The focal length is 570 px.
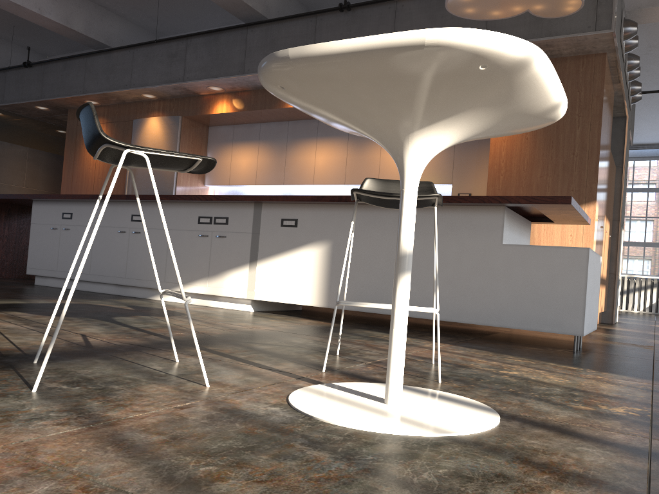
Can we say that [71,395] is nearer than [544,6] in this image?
Yes

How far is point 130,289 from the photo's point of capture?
5487mm

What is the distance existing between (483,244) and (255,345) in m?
1.81

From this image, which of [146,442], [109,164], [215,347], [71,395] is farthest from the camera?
[109,164]

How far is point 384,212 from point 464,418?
274 centimetres

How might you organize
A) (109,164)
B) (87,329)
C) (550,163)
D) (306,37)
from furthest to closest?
(109,164) > (306,37) > (550,163) > (87,329)

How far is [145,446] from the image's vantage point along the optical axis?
116 centimetres

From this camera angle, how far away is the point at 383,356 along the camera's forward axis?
275 centimetres

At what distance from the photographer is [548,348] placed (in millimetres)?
3657

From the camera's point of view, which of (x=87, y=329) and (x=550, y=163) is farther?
(x=550, y=163)

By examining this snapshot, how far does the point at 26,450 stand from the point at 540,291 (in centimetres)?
315

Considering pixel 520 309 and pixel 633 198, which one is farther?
pixel 633 198

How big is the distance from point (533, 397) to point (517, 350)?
149 centimetres

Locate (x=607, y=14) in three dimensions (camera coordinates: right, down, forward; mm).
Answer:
(2265, -2187, 5084)

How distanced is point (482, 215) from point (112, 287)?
373cm

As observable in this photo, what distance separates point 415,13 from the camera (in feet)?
19.6

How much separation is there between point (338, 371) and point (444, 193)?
5121 millimetres

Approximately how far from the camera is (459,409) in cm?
169

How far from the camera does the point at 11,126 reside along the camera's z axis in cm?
985

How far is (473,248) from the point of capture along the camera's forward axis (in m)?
3.88

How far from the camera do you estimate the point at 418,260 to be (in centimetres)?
406

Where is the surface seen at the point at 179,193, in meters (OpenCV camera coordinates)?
(-2.50, -0.94, 8.16)

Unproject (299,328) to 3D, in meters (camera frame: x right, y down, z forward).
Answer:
(-0.35, 0.45, 3.74)
